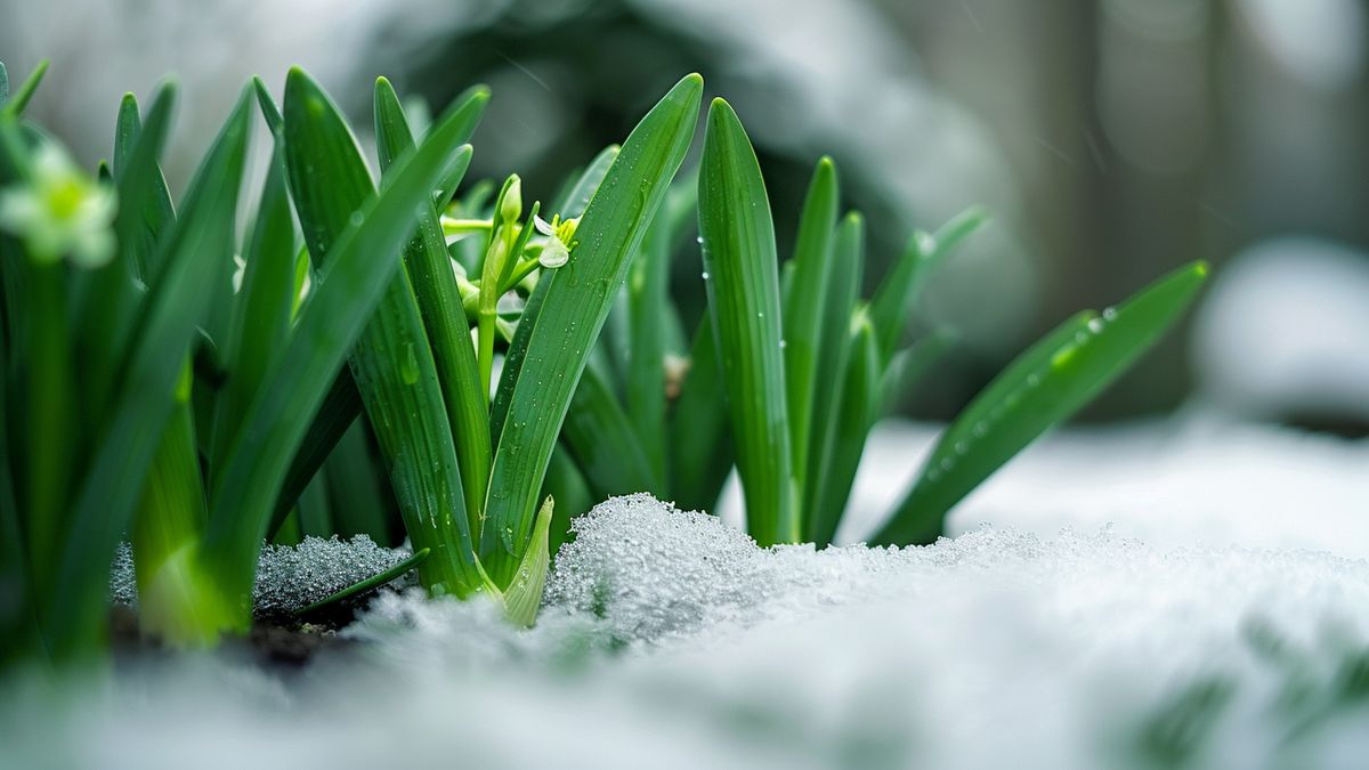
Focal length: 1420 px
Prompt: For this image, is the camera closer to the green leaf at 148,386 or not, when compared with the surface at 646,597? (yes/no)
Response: Yes

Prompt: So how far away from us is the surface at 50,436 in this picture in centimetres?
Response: Roughly 32.2 cm.

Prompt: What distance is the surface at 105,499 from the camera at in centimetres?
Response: It's about 32.6 cm away.

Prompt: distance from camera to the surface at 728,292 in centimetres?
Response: Around 46.2 cm.

